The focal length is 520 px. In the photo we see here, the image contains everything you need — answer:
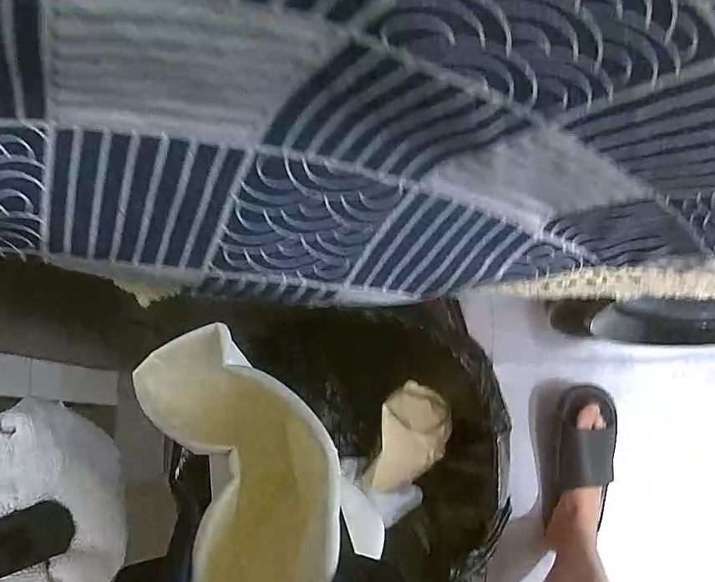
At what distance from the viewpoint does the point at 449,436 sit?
15.59 inches

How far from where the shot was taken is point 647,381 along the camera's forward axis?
0.77 metres

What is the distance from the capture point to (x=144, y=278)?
23.7 cm

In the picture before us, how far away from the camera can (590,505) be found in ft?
2.30

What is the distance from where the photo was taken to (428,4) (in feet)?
0.36

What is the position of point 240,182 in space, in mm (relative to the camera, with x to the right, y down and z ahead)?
(-45, -44, 200)

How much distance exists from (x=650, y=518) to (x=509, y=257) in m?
0.72

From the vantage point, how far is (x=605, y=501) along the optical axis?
743 millimetres

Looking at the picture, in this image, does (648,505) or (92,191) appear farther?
(648,505)

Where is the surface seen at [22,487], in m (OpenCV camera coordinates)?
(-0.121, 0.068, 0.147)

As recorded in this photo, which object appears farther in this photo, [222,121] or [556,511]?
[556,511]

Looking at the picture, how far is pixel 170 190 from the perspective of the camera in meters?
0.19

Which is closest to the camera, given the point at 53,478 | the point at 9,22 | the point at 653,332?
the point at 9,22

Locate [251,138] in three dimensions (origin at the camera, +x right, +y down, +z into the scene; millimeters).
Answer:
(-36, -57, 182)

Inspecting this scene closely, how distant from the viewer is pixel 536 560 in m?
0.75

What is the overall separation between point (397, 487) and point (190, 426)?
314mm

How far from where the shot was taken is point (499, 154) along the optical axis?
0.19m

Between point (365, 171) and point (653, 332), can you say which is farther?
point (653, 332)

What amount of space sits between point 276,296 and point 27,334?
0.75 meters

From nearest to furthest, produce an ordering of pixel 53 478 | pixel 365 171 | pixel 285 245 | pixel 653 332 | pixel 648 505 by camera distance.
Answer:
pixel 53 478
pixel 365 171
pixel 285 245
pixel 653 332
pixel 648 505

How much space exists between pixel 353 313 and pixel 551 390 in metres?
0.56

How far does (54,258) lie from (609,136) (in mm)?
232

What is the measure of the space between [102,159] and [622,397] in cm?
84.5
